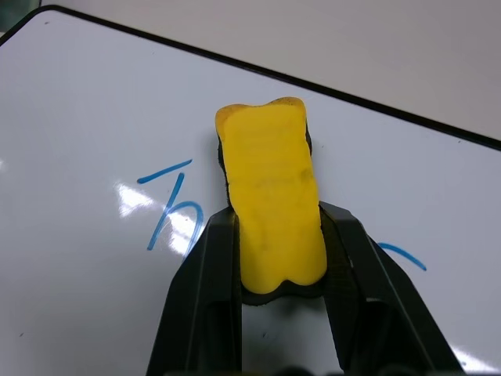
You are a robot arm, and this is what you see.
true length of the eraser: 6.4 cm
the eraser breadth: 2.7 cm
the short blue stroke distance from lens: 10.6 cm
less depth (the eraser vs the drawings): the eraser
